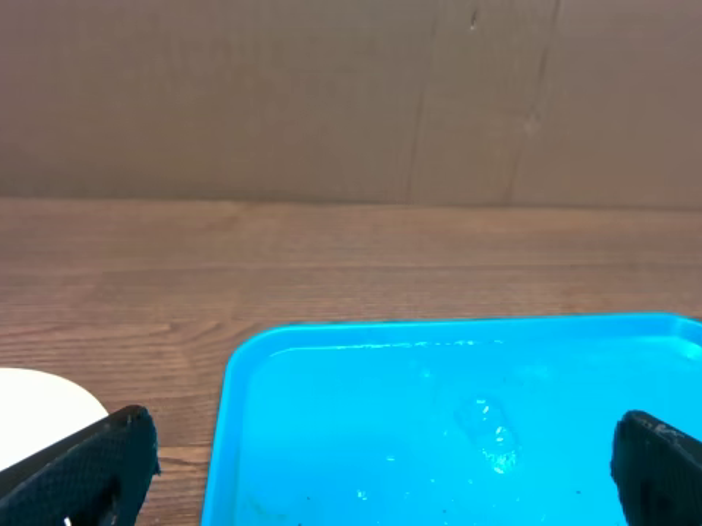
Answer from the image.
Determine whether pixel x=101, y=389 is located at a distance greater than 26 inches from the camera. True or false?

False.

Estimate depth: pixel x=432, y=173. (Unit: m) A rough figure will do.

Roughly 0.61 metres.

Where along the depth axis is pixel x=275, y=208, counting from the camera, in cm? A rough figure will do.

Roughly 60 centimetres.

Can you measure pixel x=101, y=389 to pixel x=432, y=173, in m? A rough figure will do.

Roughly 0.44 metres.

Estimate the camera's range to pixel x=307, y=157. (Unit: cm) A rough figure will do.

Roughly 59 centimetres.

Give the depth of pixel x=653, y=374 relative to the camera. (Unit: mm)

Roughly 355 millimetres.

